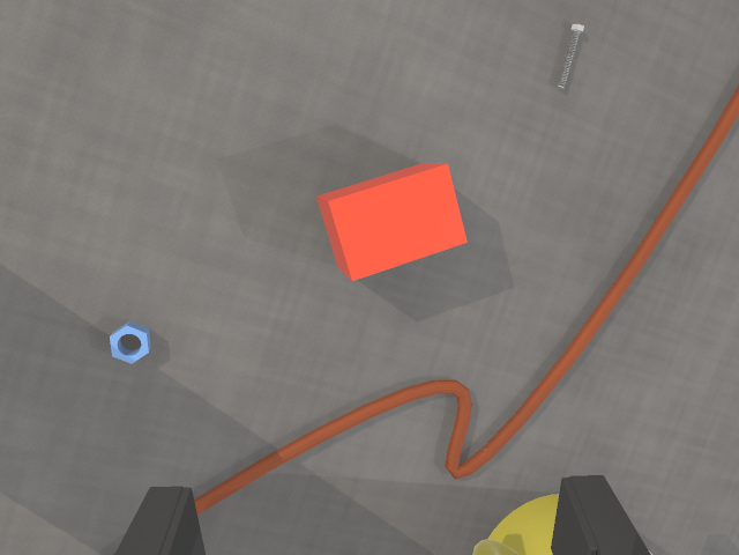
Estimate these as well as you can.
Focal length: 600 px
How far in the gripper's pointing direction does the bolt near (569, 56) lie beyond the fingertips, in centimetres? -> 17.2 cm
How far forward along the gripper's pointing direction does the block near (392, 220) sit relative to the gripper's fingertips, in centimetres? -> 11.4 cm
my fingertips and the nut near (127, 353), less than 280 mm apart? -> Yes
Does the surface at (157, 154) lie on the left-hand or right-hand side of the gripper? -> Left
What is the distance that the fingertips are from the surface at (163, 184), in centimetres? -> 15.3 cm
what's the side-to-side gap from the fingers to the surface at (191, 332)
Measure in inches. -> 2.7 in to the left
